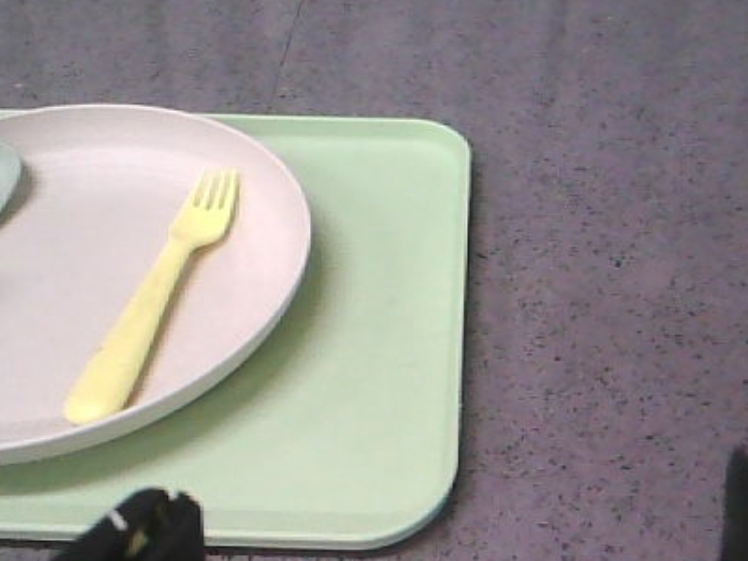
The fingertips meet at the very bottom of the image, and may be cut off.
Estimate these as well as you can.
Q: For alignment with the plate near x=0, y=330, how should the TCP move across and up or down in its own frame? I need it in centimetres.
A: Move 19.1 centimetres to the left and 8.2 centimetres down.
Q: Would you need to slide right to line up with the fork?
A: No.
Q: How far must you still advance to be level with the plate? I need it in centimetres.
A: That'd be 26.5 centimetres.
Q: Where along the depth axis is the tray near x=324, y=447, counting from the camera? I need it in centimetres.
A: The tray sits about 34.9 centimetres away.
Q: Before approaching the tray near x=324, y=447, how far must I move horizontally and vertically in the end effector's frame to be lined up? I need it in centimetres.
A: The alignment correction needed for the tray near x=324, y=447 in gripper coordinates is 4.7 centimetres to the left and 10.6 centimetres down.
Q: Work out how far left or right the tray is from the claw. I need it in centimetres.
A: Best guess: 4.7 centimetres to the left.
